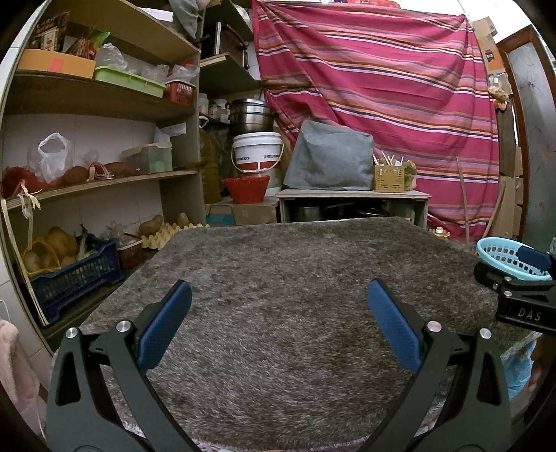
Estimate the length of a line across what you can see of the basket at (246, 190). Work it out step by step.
Real size ≈ 18.1 cm
Edges: (229, 191), (266, 188)
Apparent size = sqrt((266 - 229)^2 + (191 - 188)^2) = 37 px
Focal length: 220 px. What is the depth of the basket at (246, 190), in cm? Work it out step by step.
Depth = focal length * real size / apparent size = 220 * 18.1 / 37 = 107.6 cm
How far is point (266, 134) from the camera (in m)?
1.139
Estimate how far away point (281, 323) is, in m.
0.242
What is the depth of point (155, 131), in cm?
85.1
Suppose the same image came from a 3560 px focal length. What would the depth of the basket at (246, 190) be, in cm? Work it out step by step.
Depth = focal length * real size / apparent size = 3560 * 18.1 / 37 = 1741.5 cm
